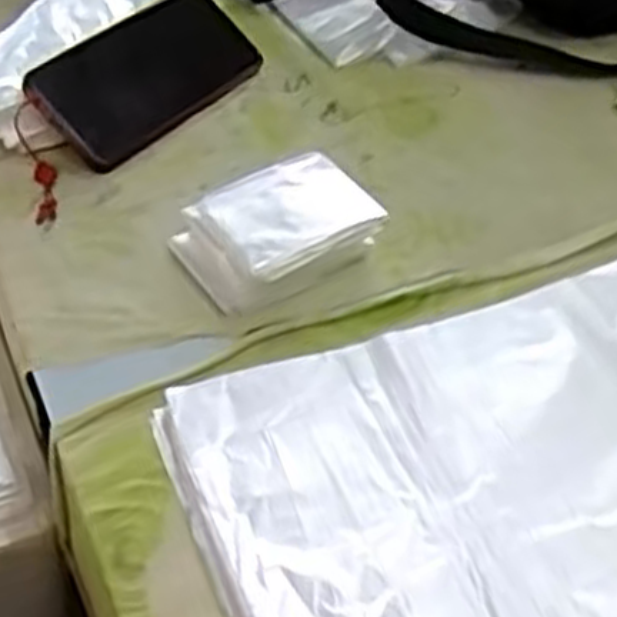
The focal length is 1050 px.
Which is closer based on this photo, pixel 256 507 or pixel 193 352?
pixel 256 507

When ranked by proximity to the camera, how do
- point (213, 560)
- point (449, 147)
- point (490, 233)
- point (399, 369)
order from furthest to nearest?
point (449, 147)
point (490, 233)
point (399, 369)
point (213, 560)

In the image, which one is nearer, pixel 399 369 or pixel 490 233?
pixel 399 369

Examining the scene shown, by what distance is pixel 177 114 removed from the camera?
67.3 centimetres

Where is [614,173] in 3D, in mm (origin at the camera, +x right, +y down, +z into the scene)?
(186, -82, 646)

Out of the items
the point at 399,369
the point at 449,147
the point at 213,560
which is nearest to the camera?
the point at 213,560

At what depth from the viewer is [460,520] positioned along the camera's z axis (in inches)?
18.41

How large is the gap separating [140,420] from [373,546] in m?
0.13

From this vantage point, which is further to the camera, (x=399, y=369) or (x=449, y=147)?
(x=449, y=147)

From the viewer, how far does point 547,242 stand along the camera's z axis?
1.967ft

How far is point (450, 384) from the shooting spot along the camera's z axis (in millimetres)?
518

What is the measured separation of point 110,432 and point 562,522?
20.6 centimetres

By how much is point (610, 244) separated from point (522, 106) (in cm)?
14.5

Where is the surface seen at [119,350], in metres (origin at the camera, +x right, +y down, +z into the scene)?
(-0.096, 0.021, 0.536)

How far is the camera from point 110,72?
676 mm

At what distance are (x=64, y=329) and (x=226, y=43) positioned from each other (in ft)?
0.88

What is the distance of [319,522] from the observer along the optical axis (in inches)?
18.22

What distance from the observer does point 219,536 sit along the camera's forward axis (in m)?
0.45

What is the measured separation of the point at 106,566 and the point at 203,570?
41 mm

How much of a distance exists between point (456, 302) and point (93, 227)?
0.21 meters

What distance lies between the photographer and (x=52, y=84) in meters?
0.66

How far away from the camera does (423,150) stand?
661mm

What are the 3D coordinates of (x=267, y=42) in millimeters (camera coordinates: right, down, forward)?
(-30, -194, 755)
